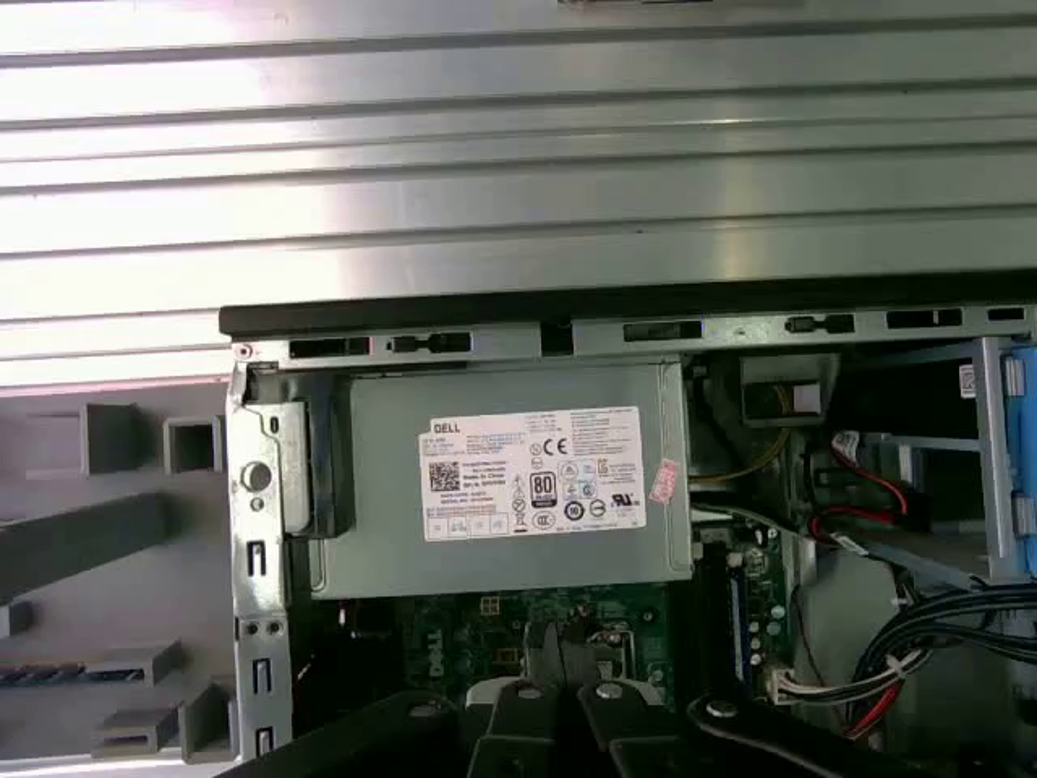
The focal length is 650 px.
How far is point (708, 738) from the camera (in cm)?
9.2
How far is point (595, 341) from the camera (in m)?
0.22
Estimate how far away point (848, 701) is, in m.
0.33
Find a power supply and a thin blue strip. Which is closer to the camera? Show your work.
Power supply: at (509, 495), depth ≈ 22.3 cm
Thin blue strip: at (73, 670), depth ≈ 35.4 cm
Compare the depths: 22.3 < 35.4
Closer to the camera: power supply
